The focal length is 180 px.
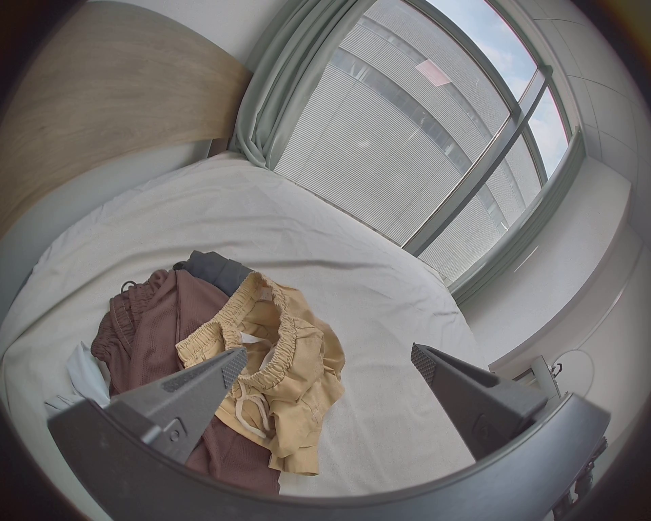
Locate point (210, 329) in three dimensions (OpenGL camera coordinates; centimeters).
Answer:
(-15.6, -9.4, -20.5)

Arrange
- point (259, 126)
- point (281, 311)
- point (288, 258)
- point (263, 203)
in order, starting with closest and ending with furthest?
point (281, 311) → point (288, 258) → point (263, 203) → point (259, 126)

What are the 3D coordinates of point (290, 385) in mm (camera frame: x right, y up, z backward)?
(-41, -147, -178)

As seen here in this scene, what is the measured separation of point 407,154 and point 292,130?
2.612ft

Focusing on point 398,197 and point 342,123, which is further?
point 398,197

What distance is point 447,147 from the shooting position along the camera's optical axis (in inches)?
39.47

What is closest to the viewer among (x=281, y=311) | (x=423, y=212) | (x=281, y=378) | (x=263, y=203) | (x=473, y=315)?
(x=281, y=378)

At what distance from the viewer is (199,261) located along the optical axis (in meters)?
0.281

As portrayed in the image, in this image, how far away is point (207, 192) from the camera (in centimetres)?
50.5

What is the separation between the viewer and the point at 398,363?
43.9cm

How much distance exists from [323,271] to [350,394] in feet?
1.150

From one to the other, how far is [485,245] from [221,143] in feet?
7.711

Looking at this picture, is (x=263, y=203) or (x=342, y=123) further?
(x=342, y=123)

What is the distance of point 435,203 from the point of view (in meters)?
1.286

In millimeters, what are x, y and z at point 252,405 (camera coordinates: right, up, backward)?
(-96, -193, -183)

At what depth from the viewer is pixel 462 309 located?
5.690 ft

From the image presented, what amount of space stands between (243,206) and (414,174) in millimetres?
1200

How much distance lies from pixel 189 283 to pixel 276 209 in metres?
0.502

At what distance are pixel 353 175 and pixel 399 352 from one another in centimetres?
111.1

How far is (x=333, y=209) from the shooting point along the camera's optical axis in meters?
1.093

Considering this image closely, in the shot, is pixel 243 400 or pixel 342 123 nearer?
pixel 243 400

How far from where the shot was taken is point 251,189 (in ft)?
2.244

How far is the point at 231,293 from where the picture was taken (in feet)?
0.937
